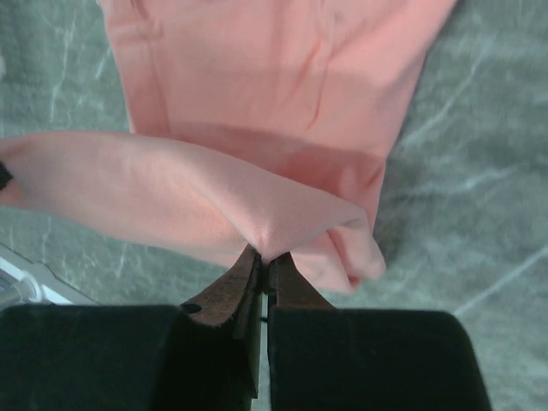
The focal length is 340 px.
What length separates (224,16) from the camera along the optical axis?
0.224 meters

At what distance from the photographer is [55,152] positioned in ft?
0.666

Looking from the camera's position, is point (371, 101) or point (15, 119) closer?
point (371, 101)

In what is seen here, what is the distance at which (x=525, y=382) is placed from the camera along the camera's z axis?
233mm

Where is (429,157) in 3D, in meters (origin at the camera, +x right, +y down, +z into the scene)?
(0.093, -0.029, 0.210)

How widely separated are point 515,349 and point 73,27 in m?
0.449

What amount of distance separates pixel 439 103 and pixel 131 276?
386mm

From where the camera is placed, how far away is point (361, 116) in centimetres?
20.6

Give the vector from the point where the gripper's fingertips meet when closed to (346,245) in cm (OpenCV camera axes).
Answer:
(4.6, 0.8, 6.2)

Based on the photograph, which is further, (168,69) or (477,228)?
(168,69)

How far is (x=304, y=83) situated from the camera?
0.218m

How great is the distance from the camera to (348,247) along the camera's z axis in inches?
8.36

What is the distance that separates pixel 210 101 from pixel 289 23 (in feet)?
0.270

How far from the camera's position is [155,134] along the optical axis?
28.3 centimetres

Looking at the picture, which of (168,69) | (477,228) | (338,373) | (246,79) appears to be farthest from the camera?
(168,69)

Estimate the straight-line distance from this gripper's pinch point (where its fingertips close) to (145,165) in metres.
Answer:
0.085

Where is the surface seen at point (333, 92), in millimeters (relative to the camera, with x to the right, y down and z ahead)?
(33, -69, 210)

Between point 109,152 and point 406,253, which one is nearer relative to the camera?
point 109,152

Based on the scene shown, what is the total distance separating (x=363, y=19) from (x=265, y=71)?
0.071 meters

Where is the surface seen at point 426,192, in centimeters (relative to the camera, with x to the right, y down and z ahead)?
(9.5, -0.8, 21.8)

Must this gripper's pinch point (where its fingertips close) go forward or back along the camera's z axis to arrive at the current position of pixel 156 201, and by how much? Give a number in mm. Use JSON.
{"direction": "forward", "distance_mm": 29}

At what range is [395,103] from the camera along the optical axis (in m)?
0.198

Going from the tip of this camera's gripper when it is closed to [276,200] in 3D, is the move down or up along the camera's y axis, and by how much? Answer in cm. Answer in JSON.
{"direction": "up", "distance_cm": 2.0}

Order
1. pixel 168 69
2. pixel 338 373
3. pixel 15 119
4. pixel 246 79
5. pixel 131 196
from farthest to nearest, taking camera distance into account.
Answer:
pixel 15 119 → pixel 168 69 → pixel 246 79 → pixel 131 196 → pixel 338 373

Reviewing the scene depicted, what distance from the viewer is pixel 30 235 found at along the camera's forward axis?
0.508 m

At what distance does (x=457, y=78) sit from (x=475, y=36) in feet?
0.071

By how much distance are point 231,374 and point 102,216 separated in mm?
174
